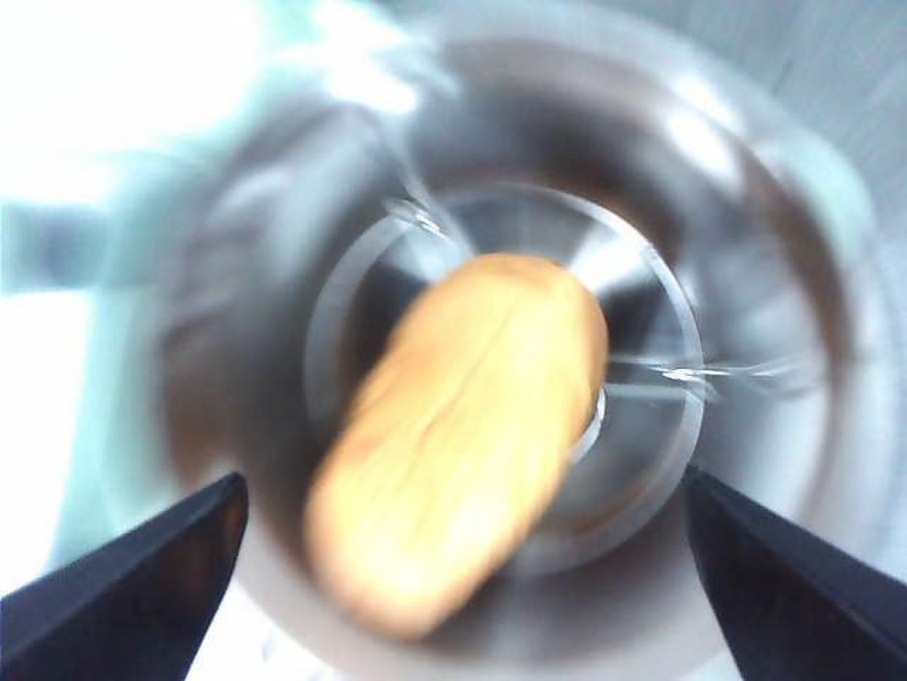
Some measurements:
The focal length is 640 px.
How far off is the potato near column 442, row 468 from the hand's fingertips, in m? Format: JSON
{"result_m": 0.019}
